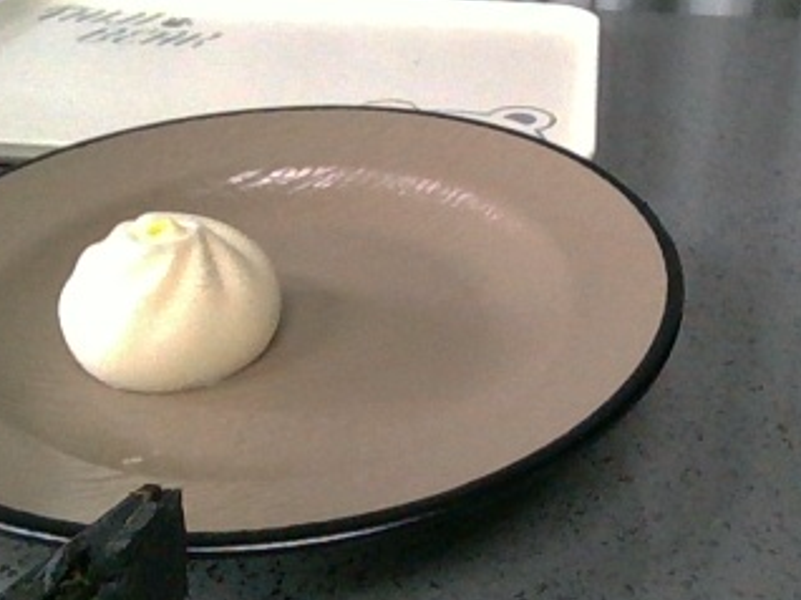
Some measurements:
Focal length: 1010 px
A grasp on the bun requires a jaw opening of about 2.3 in.
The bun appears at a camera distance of 10.0 in.
